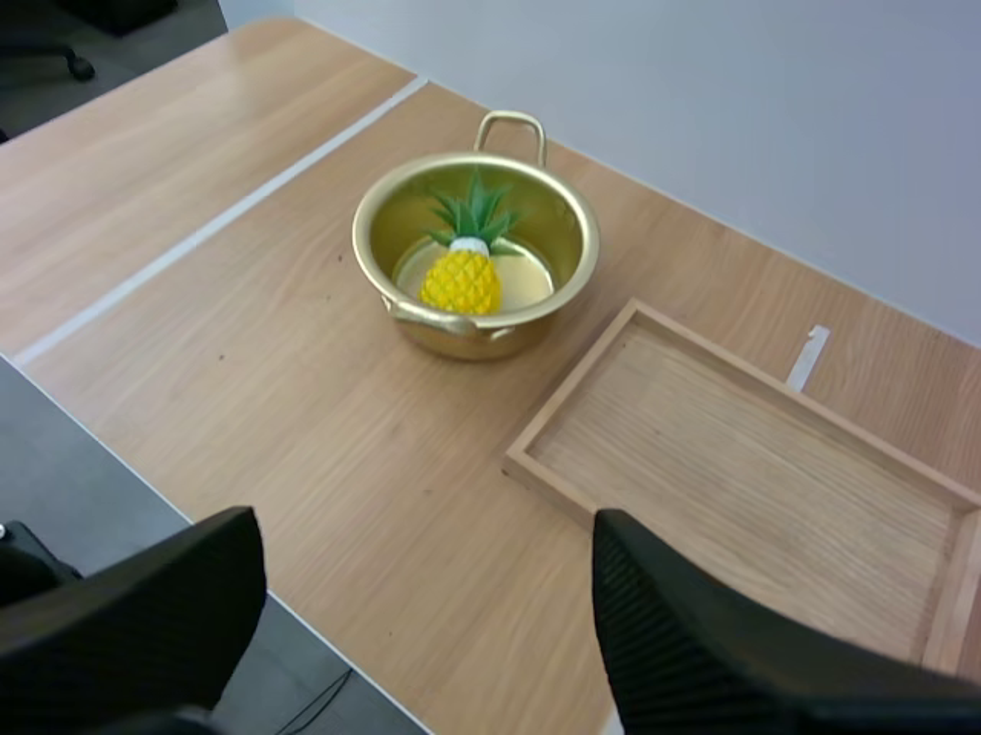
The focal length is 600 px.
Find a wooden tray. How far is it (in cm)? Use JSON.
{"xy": [825, 524], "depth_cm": 36.4}
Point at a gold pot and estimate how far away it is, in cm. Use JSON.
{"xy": [557, 230], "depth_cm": 44.5}
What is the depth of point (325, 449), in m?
0.383
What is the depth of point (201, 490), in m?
0.362
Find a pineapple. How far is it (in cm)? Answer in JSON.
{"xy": [462, 284], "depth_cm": 39.2}
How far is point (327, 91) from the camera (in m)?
0.592
